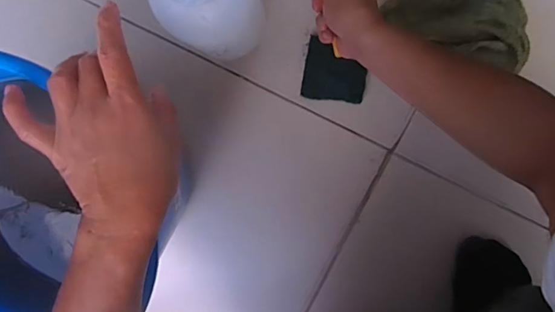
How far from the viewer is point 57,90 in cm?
28.7

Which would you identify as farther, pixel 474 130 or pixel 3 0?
pixel 3 0

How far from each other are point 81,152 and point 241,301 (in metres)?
0.40

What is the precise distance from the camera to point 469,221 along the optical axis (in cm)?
55.6

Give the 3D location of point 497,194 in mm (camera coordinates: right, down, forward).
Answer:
(262, 46, 533)

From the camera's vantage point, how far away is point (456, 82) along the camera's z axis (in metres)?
0.38

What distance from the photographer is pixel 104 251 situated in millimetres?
272

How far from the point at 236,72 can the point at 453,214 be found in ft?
1.06

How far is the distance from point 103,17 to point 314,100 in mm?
308

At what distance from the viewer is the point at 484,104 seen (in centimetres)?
36.9

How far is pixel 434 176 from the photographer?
1.833 feet

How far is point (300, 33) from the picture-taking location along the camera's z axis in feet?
1.79

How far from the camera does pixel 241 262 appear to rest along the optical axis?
61.0 cm

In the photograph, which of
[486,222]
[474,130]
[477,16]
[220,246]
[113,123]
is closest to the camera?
[113,123]

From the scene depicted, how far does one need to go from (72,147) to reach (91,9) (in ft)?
1.09

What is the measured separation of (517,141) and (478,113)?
0.04 m

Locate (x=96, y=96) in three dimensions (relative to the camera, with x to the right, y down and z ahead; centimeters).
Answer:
(-11.6, -3.8, 28.5)

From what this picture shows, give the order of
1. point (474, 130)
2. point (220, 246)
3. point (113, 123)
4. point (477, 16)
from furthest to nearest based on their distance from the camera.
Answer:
point (220, 246), point (477, 16), point (474, 130), point (113, 123)

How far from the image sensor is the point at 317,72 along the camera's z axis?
0.55 metres

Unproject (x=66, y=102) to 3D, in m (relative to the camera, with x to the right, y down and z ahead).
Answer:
(-0.135, -0.034, 0.286)

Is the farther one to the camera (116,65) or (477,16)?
(477,16)

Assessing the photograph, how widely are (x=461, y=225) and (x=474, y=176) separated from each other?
0.215 feet

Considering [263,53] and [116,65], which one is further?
[263,53]
